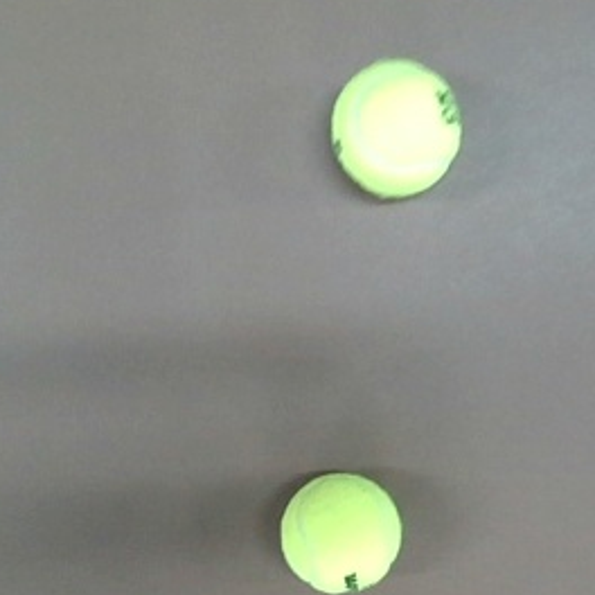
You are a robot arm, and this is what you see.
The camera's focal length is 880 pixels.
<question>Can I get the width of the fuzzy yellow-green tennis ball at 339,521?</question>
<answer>Probably around 6.5 centimeters.</answer>
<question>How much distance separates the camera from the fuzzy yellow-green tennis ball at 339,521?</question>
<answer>47.5 centimeters or so.</answer>
